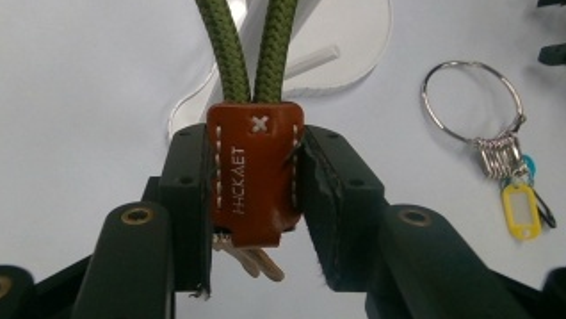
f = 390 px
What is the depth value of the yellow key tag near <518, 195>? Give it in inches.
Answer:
12.8in
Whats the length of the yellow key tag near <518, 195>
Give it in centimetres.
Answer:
4.6cm
